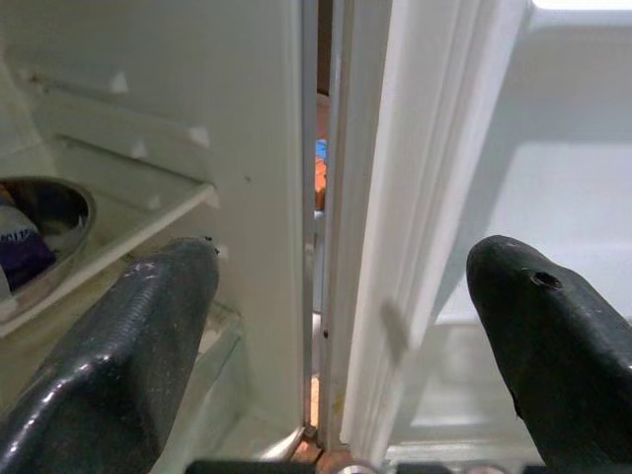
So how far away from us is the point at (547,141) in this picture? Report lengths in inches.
It's about 10.3 inches away.
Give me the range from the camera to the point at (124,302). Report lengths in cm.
I'd say 6.5 centimeters.
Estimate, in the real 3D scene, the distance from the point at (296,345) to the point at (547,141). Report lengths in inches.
Roughly 12.6 inches.
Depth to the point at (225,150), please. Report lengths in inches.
The depth is 12.7 inches.
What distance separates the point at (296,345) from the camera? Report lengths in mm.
It's about 456 millimeters away.
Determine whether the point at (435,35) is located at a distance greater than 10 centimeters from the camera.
Yes
